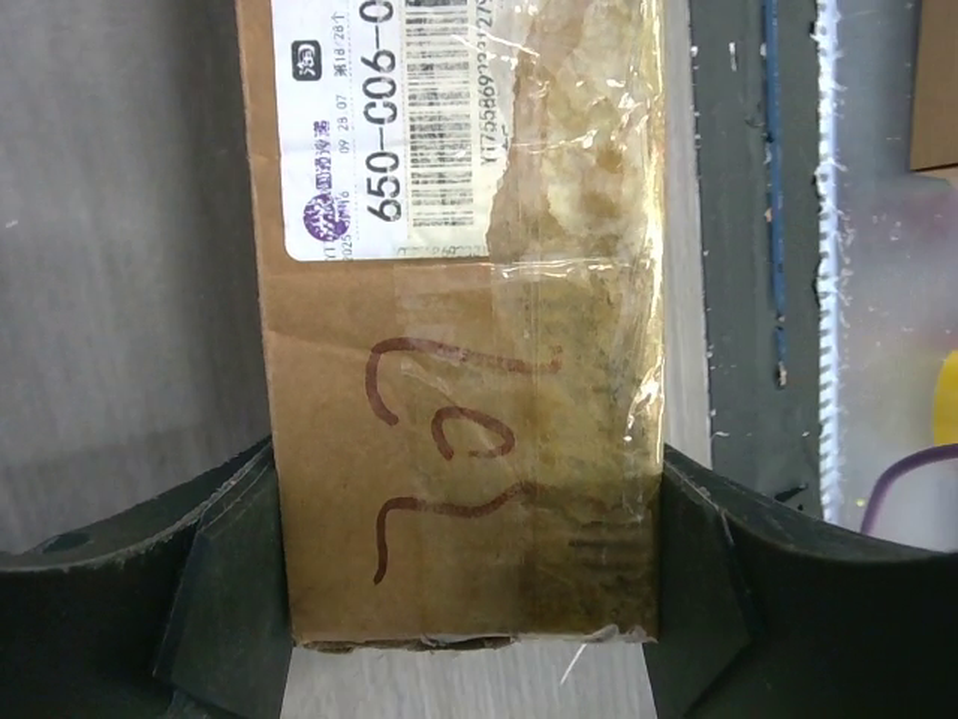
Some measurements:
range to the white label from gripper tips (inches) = 3.1
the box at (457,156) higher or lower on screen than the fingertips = higher
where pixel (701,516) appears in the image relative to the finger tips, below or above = below
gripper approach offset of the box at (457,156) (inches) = 0.4
